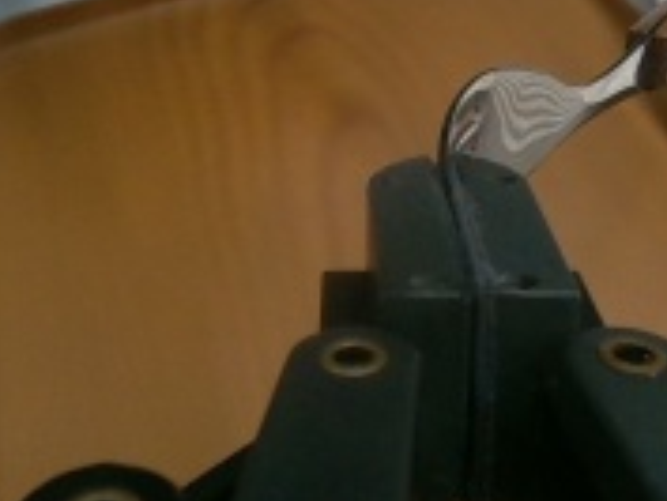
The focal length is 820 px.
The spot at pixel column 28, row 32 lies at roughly 34 cm from the camera.
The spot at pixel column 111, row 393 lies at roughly 25 cm from the camera.
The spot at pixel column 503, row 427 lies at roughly 8 cm from the camera.
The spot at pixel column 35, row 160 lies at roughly 31 cm from the camera.
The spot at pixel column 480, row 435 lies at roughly 8 cm from the camera.
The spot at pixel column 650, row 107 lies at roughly 29 cm from the camera.
